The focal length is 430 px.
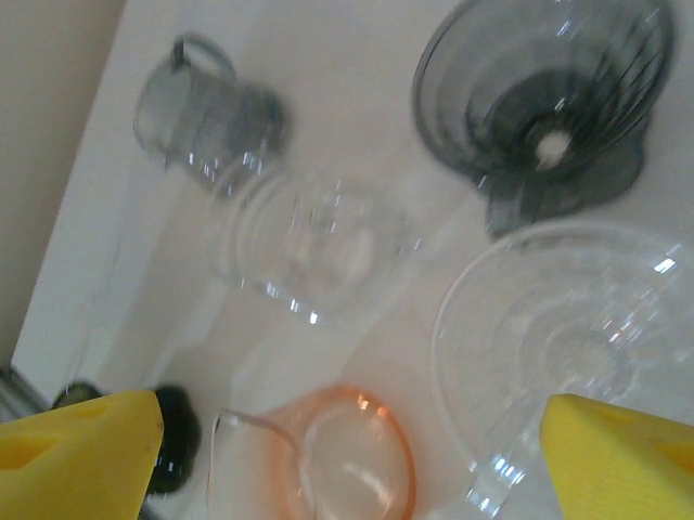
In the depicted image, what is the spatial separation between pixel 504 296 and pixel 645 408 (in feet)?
0.31

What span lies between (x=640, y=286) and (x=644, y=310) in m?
0.03

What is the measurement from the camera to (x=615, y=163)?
21.8 centimetres

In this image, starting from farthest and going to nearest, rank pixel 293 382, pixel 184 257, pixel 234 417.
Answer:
pixel 184 257, pixel 234 417, pixel 293 382

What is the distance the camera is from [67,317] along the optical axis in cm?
54.4

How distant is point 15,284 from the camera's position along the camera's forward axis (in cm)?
65.8

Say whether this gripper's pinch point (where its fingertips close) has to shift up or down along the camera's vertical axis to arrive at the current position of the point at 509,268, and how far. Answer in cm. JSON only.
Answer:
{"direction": "up", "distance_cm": 3.0}

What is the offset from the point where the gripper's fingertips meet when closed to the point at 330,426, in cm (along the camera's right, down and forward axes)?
(-1.2, 8.1, 19.9)

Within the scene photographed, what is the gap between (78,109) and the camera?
2.241 ft

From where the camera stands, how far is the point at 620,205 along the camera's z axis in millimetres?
222

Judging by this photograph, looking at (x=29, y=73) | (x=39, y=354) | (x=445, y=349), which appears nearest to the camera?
(x=445, y=349)

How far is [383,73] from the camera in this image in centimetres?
33.2

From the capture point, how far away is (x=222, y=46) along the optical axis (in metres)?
0.47

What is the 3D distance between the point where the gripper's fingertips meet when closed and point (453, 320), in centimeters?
9.8

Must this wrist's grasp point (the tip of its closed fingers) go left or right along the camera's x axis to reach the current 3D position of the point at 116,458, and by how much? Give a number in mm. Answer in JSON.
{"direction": "left", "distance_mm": 43}

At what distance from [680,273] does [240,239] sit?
0.32 m

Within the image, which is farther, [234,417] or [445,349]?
[234,417]

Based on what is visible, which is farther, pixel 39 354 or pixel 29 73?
pixel 29 73

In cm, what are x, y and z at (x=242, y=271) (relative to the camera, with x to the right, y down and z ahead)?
(-9.1, 1.0, 37.7)

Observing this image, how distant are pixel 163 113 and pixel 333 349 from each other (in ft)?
0.73

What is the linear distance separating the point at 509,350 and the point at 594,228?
0.227ft

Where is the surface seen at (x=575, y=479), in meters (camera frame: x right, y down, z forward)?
(0.044, 0.042, 0.081)

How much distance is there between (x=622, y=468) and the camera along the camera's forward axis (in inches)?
2.65

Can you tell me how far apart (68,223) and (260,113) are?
41.2 centimetres

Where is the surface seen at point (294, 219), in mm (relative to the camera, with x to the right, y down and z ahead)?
(-42, -34, 354)

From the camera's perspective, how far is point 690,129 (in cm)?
21.2

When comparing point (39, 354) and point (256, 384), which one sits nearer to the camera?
point (256, 384)
